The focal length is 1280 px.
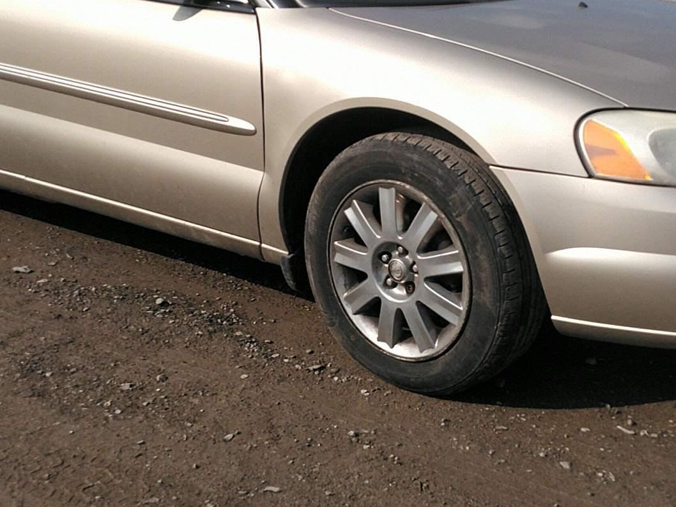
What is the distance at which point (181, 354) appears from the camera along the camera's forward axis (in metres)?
3.95

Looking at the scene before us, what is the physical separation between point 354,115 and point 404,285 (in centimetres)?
50

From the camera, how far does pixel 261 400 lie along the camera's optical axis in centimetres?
364

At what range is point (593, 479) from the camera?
3.19m

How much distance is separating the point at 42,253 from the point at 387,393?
1757mm

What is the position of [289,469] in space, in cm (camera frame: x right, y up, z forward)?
(-12, -54, 325)

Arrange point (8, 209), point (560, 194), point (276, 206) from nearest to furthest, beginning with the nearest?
point (560, 194)
point (276, 206)
point (8, 209)

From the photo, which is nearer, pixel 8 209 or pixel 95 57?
pixel 95 57

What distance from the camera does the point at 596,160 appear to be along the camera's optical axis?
3186 mm

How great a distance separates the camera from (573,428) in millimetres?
3441

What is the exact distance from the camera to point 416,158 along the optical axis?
342 centimetres

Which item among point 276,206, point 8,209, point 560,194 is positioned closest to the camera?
point 560,194

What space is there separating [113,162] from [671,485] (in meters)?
2.09

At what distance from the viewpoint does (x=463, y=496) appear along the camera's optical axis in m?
3.11

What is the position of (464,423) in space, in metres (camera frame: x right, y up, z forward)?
(0.34, -0.46, 3.48)

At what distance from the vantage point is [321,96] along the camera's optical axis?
3620mm

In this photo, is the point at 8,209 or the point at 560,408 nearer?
the point at 560,408

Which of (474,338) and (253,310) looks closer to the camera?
(474,338)

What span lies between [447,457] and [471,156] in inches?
31.0

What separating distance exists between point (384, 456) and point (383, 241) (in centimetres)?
61

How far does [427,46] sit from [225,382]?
1130 millimetres

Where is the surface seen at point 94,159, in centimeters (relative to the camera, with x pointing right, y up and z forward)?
(-81, 31, 430)

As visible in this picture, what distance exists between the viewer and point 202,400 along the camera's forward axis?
12.0 ft
